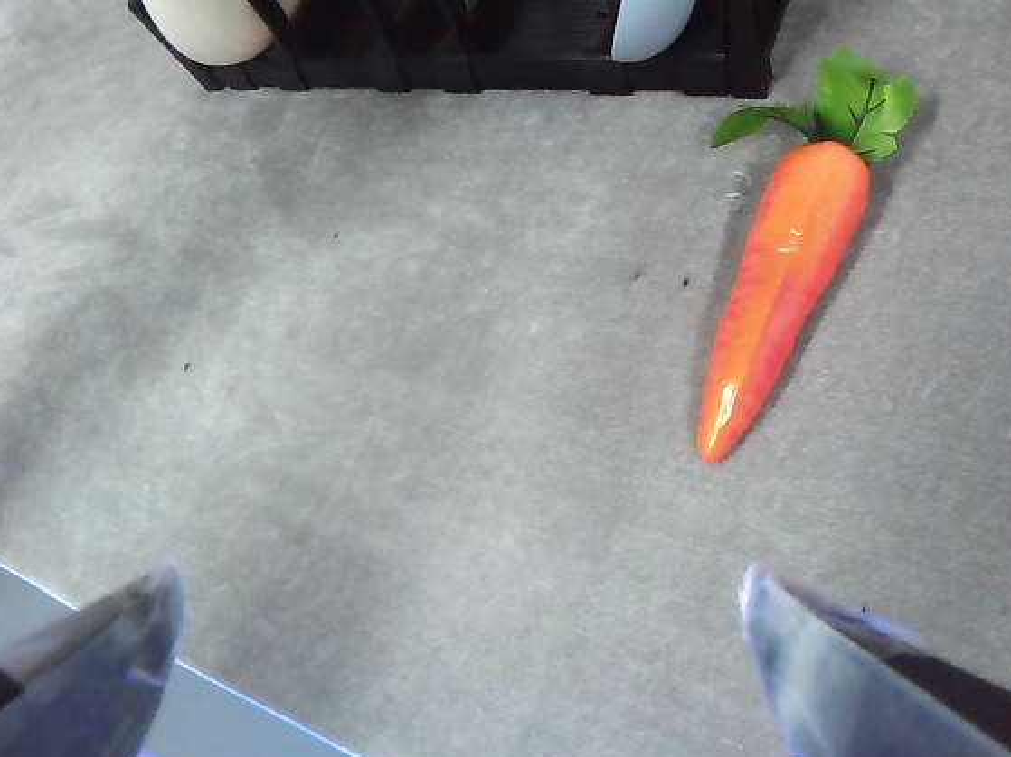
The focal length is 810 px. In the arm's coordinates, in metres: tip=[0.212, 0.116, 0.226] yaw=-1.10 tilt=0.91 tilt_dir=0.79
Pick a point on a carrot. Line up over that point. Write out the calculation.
Carrot: pixel (782, 291)
Going straight down, the gripper lands at: (676, 739)
Gap right in the image ≈ 0.066 m
Gap up in the image ≈ 0.165 m
Image right, in the arm's axes = (cos(yaw), sin(yaw)) = (cos(-1.10), sin(-1.10)) = (0.454, -0.891)
Image up, in the arm's axes = (-sin(yaw), cos(yaw)) = (0.891, 0.454)
Move = gap right × image right + gap up × image up = 0.066 × (0.454, -0.891) + 0.165 × (0.891, 0.454) = (0.177, 0.016) m
Goal = tip + move = (0.212, 0.116) + (0.177, 0.016) = (0.389, 0.132) m
Distance to move = √(0.177² + 0.016²) = 0.178 m
Lined up already (within 0.02 m)? 0.178 ≥ 0.02, so no
